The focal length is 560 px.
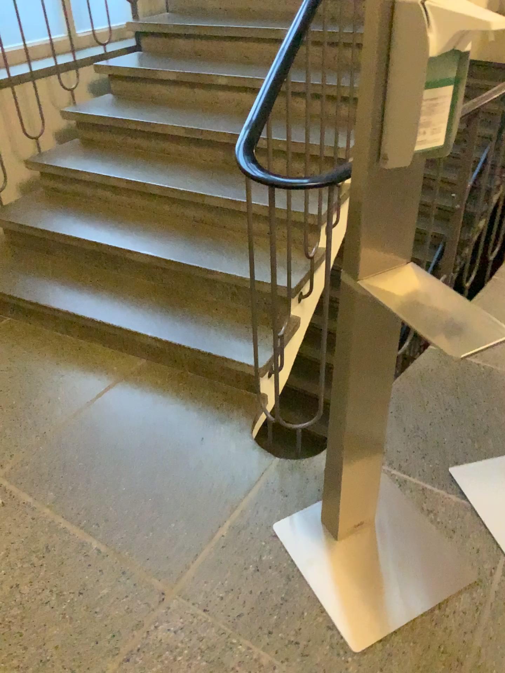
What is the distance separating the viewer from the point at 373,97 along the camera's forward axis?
883 millimetres

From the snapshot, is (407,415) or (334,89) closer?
(407,415)

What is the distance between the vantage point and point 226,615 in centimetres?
138

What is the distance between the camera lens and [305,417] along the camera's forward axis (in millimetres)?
1920

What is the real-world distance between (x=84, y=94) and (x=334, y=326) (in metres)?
2.83

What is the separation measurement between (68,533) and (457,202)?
1677 millimetres

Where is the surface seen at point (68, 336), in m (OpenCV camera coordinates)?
(-0.78, 0.03, 2.36)

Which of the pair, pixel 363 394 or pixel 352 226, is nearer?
pixel 352 226

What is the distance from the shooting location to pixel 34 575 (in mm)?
1486

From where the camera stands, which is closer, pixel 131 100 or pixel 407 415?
pixel 407 415

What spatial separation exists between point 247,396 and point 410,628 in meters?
0.94

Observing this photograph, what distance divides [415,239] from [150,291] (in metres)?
1.09

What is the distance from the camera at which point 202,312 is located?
220 cm

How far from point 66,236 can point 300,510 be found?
163 cm

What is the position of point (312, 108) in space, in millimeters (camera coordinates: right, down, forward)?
(276, -992, 2496)

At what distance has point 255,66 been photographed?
280 cm

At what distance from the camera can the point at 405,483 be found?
1679 millimetres

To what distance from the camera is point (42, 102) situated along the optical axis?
3139mm

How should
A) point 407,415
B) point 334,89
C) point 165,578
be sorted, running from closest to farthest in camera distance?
1. point 165,578
2. point 407,415
3. point 334,89

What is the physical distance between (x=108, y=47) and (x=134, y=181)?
135 cm

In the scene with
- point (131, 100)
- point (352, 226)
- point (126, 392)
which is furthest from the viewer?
point (131, 100)

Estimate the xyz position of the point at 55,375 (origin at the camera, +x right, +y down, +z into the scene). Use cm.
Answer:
(-76, 18, 216)

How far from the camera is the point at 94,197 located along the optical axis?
275 centimetres
